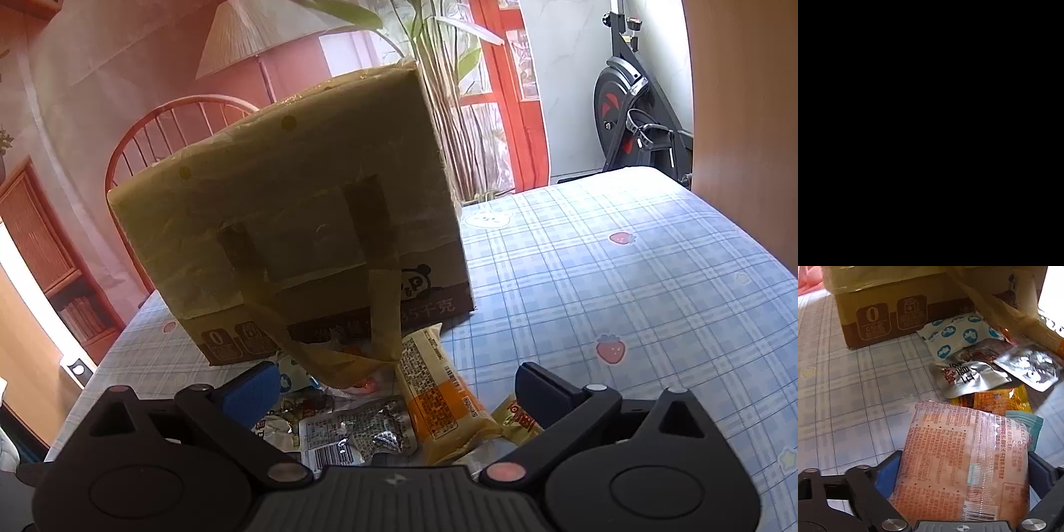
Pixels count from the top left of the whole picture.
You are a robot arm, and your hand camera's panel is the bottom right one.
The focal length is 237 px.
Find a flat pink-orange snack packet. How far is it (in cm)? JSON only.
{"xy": [965, 444], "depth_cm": 12.2}
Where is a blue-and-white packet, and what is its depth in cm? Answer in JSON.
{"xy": [959, 337], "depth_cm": 24.0}
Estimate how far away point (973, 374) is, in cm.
22.9
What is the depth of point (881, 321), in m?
0.241
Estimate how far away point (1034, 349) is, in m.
0.276
